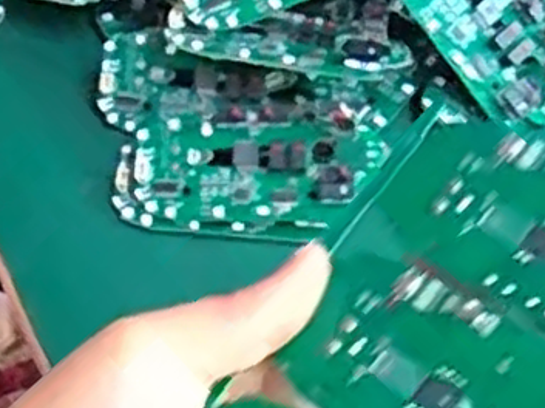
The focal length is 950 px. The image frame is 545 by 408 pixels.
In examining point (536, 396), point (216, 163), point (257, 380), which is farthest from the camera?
point (216, 163)

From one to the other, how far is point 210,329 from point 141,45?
7.61 inches

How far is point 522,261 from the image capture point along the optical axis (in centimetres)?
24.4

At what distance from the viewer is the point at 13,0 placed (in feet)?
1.42

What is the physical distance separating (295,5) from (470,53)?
7.3 centimetres

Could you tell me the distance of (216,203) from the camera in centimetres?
37.3

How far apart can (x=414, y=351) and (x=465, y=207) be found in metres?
0.04

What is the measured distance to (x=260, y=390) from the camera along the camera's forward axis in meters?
0.25

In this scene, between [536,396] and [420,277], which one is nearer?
[536,396]

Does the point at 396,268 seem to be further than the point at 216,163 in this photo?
No

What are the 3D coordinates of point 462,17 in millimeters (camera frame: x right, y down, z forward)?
(77, -75, 393)

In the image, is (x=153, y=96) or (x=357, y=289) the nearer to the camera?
(x=357, y=289)

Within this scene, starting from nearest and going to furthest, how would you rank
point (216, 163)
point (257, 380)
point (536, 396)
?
point (536, 396) → point (257, 380) → point (216, 163)

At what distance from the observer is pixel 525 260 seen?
0.800ft

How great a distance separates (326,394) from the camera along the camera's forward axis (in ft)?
0.79

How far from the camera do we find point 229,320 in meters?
0.24

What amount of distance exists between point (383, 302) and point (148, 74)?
0.617 ft

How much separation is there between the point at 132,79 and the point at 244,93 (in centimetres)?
4.8

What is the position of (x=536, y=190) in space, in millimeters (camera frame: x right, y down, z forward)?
(68, -3, 253)

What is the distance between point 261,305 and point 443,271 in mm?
48

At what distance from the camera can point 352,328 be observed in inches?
9.72

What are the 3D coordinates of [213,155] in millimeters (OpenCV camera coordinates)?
(-24, -19, 378)

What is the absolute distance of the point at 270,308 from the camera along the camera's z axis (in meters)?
0.24
